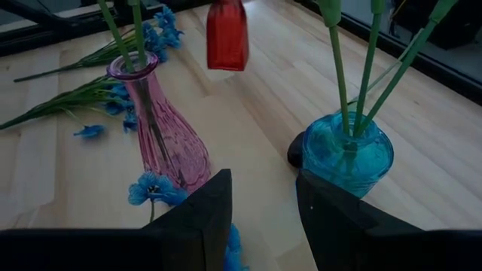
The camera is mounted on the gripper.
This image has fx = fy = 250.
### How far apart sideways are the gripper tips and the long green stem near column 425, row 33, and in what direction? No need to be exact.
10 centimeters right.

### to point at the red vase near column 227, row 28 how must the gripper move in left right and up down
No need to be exact.
3 centimeters left, 7 centimeters up.

### The pink vase near column 173, row 149: how far in front of the fingers, along the direction the hand points? No need to be exact.
Approx. 10 centimeters.

### What's the range from the camera to the red vase near column 227, row 28? No need to be exact.
Approx. 30 centimeters.

### Up or down in the image to point at the long green stem near column 425, row 33?
Up.

### Lateral shift needed to align the end effector with the pink vase near column 173, row 149? No need to be exact.
7 centimeters left.

### Let me know the depth of the long green stem near column 425, row 33. No need to be exact.
Approx. 15 centimeters.

